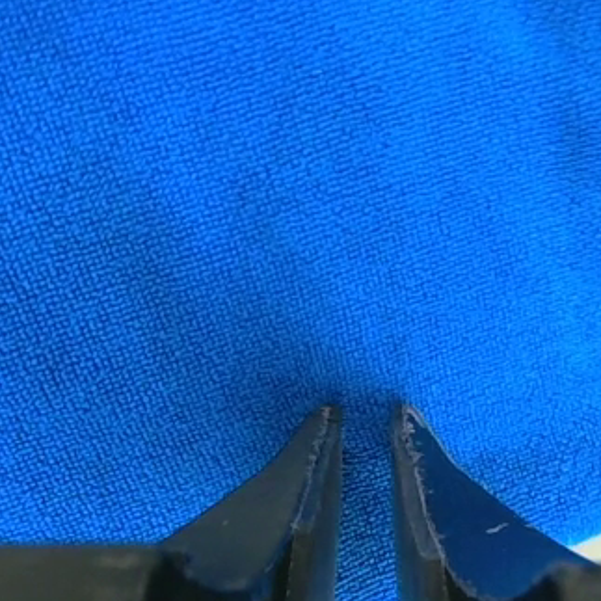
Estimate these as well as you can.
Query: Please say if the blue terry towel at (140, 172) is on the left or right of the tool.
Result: I'm going with left.
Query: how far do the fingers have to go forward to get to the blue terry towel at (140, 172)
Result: Close to 14 millimeters.
